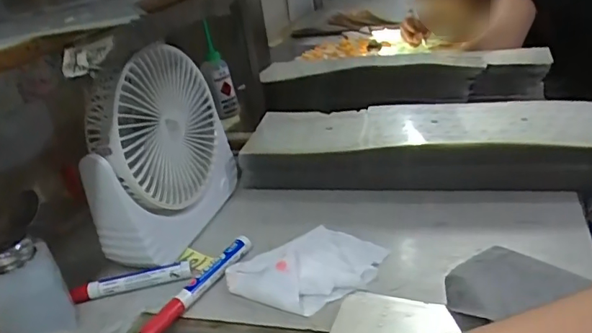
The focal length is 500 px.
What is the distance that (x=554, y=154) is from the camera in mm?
497

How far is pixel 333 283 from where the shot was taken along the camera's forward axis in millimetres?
441

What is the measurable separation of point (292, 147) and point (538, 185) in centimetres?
27.1

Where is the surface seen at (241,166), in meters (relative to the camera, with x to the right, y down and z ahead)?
(-0.067, 0.000, 0.619)

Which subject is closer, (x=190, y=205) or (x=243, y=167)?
(x=190, y=205)

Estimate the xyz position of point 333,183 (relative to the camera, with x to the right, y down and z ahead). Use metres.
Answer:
(0.044, 0.020, 0.597)

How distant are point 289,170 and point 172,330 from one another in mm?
237

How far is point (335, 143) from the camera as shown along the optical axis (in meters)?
0.582

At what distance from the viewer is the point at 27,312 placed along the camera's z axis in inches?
16.16

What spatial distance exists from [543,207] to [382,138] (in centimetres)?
18.0

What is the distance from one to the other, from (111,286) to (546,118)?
48.3cm

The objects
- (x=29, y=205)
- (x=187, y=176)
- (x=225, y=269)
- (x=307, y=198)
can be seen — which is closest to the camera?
(x=29, y=205)

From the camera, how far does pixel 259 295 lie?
0.445 metres

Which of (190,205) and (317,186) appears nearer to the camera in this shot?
(190,205)

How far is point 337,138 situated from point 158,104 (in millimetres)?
208

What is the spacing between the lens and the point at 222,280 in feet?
1.559

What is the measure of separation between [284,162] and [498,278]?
277 mm

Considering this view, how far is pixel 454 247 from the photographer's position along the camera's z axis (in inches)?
18.67

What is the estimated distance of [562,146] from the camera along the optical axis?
0.494 metres

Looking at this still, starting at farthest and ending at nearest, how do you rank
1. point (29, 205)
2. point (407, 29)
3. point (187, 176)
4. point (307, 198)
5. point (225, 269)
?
point (407, 29)
point (307, 198)
point (187, 176)
point (225, 269)
point (29, 205)

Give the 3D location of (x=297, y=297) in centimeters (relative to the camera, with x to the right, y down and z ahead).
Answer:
(0.2, 11.3, 43.4)

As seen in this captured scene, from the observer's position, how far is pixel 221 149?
1.985 ft

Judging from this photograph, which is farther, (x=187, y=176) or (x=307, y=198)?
(x=307, y=198)
